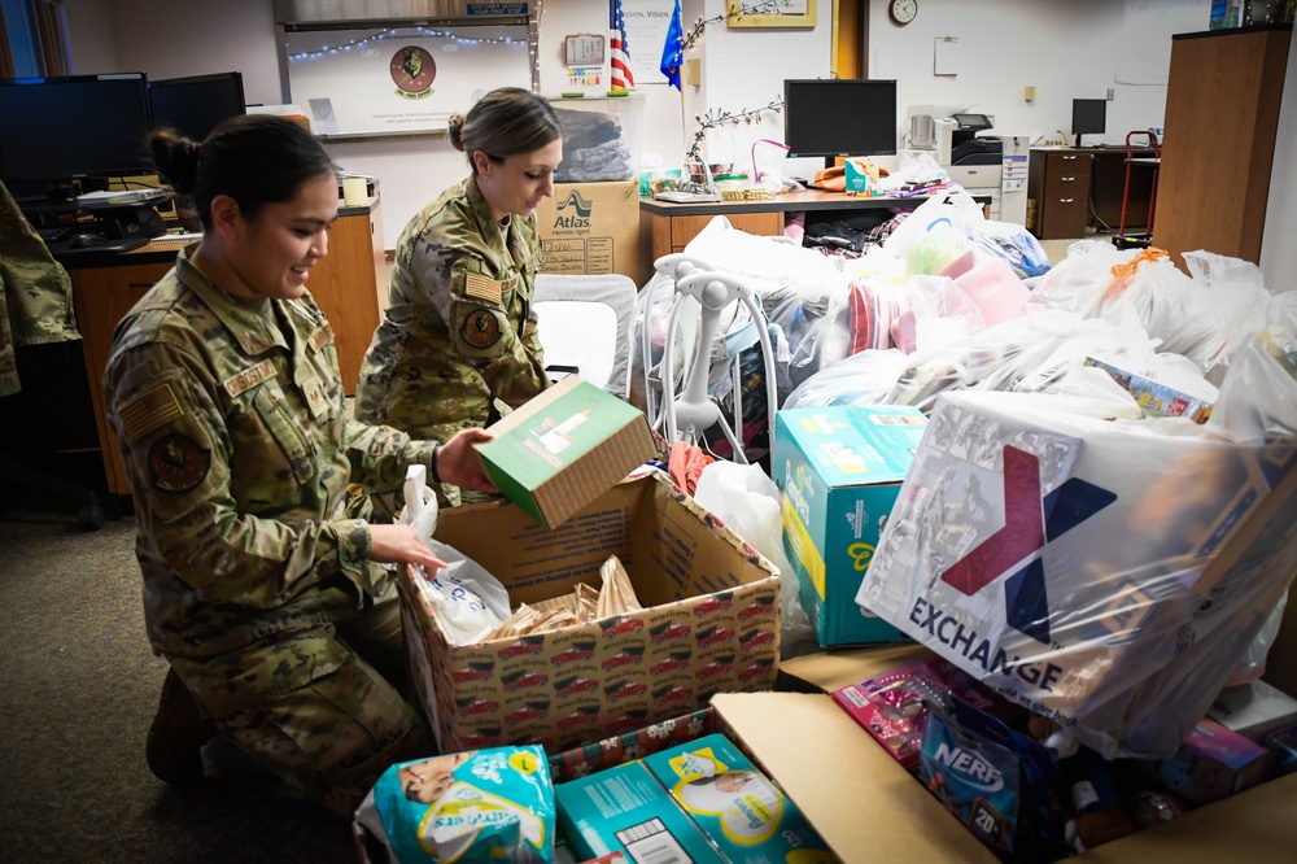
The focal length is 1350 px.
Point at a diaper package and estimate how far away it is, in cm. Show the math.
Location: (466, 808)
Edge pixels: (357, 814), (551, 803)
Size in the image = sqrt((551 - 357)**2 + (814 - 803)**2) = 194 px
True size ~ 22.7 cm
Distance from the camera = focal length * true size / size in the image = 1350 * 22.7 / 194 = 158.0 cm
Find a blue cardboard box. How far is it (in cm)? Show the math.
Location: (842, 506)
Edge pixels: (832, 646), (847, 408)
Size in the image = sqrt((847 - 832)**2 + (646 - 408)**2) = 238 px
True size ~ 35.4 cm
Distance from the camera = focal length * true size / size in the image = 1350 * 35.4 / 238 = 200.8 cm
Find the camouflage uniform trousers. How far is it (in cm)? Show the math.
Location: (337, 718)
Edge pixels: (275, 775), (405, 655)
Size in the image = sqrt((405 - 275)**2 + (775 - 655)**2) = 177 px
True size ~ 26.4 cm
Distance from the camera = focal length * true size / size in the image = 1350 * 26.4 / 177 = 201.4 cm
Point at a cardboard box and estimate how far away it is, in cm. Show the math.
Location: (603, 649)
Edge pixels: (411, 667), (777, 576)
Size in the image = sqrt((777 - 411)**2 + (667 - 576)**2) = 377 px
True size ~ 50.8 cm
Distance from the camera = focal length * true size / size in the image = 1350 * 50.8 / 377 = 181.9 cm
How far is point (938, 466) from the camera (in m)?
1.731
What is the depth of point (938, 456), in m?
1.735
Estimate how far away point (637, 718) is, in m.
1.821
